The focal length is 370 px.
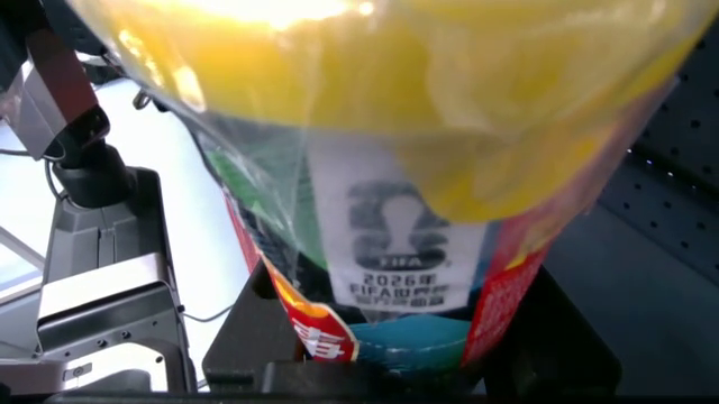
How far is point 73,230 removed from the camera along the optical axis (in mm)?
510

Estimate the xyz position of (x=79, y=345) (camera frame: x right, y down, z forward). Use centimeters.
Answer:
(-33.1, 16.7, 42.2)

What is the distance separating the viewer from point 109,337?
43.0cm

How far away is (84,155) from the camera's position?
1.589 feet

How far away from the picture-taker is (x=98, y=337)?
1.412ft

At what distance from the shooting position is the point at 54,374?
0.375m

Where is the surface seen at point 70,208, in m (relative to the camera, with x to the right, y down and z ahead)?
(-0.434, 0.008, 0.536)

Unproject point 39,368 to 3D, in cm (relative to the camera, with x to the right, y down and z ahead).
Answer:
(-32.6, 16.8, 36.4)

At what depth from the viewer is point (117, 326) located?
44.0 centimetres

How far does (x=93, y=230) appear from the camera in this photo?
51.0cm

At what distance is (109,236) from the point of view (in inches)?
19.78

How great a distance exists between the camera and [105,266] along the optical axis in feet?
1.533

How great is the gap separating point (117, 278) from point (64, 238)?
0.123m
